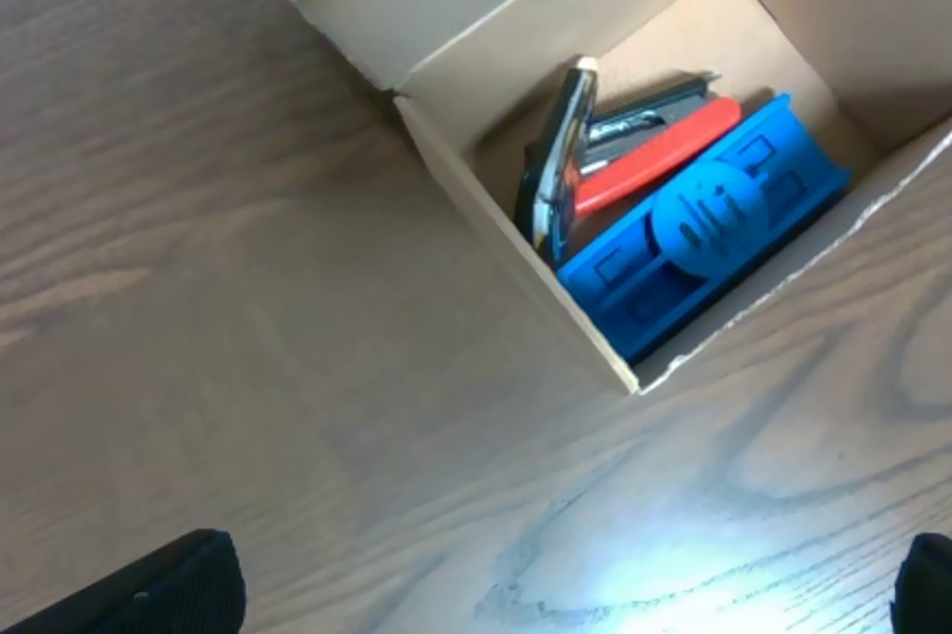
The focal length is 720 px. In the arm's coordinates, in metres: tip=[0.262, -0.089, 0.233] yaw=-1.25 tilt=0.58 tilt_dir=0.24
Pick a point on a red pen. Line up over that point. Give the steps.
Red pen: pixel (696, 132)
Going straight down, the gripper lands at: (531, 454)
Error right in the image ≈ 0.073 m
Error up in the image ≈ 0.150 m
Image right, in the arm's axes = (cos(yaw), sin(yaw)) = (cos(-1.25), sin(-1.25)) = (0.315, -0.949)
Image up, in the arm's axes = (-sin(yaw), cos(yaw)) = (0.949, 0.315)
Move = error right · image right + error up · image up = 0.073 · (0.315, -0.949) + 0.150 · (0.949, 0.315) = (0.165, -0.022) m
Goal = tip + move = (0.262, -0.089) + (0.165, -0.022) = (0.427, -0.111) m
Distance to move = √(0.165² + (-0.022)²) = 0.166 m
Already lined up (within 0.02 m)? 0.166 ≥ 0.02, so no
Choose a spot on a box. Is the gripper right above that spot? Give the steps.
Box: pixel (812, 9)
Going straight down, the gripper lands at: (531, 454)
Error right in the image ≈ 0.127 m
Error up in the image ≈ 0.209 m
Image right, in the arm's axes = (cos(yaw), sin(yaw)) = (cos(-1.25), sin(-1.25)) = (0.315, -0.949)
Image up, in the arm's axes = (-sin(yaw), cos(yaw)) = (0.949, 0.315)
Move = error right · image right + error up · image up = 0.127 · (0.315, -0.949) + 0.209 · (0.949, 0.315) = (0.238, -0.055) m
Goal = tip + move = (0.262, -0.089) + (0.238, -0.055) = (0.500, -0.144) m
Distance to move = √(0.238² + (-0.055)²) = 0.244 m
Lined up (within 0.02 m)? 0.244 ≥ 0.02, so no
